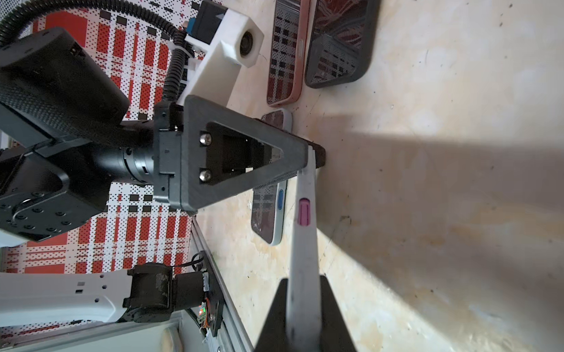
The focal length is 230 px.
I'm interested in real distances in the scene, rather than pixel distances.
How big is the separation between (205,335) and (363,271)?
470mm

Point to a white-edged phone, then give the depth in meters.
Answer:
(303, 239), 0.093 meters

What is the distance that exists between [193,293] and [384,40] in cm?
49.9

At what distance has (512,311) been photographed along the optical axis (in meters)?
0.091

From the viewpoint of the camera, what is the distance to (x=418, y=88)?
0.420 feet

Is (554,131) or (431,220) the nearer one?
(554,131)

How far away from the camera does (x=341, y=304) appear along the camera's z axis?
177 mm

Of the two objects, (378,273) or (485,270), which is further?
(378,273)

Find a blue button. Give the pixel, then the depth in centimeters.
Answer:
(280, 199), 26.2 centimeters

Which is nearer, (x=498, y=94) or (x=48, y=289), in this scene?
(x=498, y=94)

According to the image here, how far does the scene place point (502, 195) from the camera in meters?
0.093

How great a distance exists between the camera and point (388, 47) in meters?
0.148

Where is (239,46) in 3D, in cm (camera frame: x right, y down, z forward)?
(-3.1, -9.2, 17.2)

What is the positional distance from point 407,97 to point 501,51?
0.047 metres

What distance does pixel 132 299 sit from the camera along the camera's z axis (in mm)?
403

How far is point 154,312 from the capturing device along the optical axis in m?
0.430

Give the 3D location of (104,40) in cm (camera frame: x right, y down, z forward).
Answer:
(-45.8, -33.2, 61.8)

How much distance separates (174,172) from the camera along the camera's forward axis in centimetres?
14.9

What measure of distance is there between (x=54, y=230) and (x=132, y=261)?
0.595 meters

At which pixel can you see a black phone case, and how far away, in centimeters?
(343, 27), 17.5 centimeters
